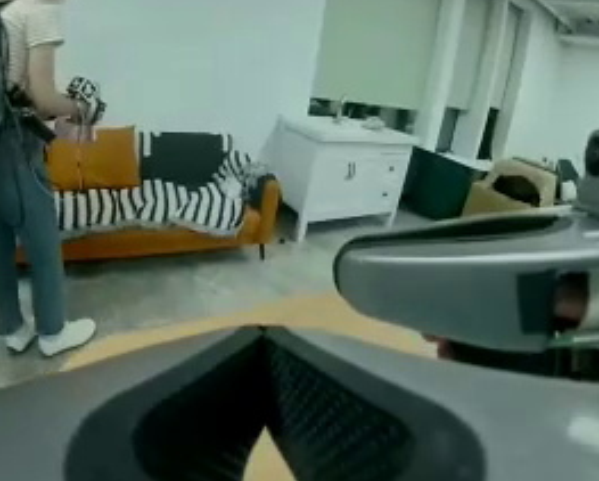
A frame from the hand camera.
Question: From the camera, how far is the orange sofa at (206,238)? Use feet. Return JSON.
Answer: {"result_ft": 6}

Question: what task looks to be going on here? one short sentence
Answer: Someone standing near the sofa is holding a device, maybe operating or recording with the robot, but the exact task isn't clear.

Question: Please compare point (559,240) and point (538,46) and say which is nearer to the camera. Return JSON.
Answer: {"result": "point (559,240)"}

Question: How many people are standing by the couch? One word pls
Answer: One

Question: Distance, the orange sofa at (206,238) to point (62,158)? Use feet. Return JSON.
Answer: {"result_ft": 3}

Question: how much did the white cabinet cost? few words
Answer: Can't tell from a photo

